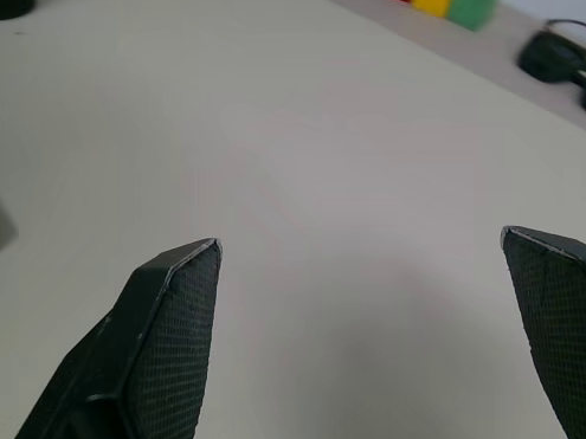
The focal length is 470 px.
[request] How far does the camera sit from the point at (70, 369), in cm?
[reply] 6.2 centimetres.
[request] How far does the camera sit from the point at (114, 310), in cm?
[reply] 6.9 centimetres.
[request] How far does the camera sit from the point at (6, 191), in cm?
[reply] 26.4 centimetres.
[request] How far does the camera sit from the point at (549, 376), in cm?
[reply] 8.0 centimetres.
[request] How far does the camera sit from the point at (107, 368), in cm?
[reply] 6.1 centimetres.
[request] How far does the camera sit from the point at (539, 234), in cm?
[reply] 9.0 centimetres.
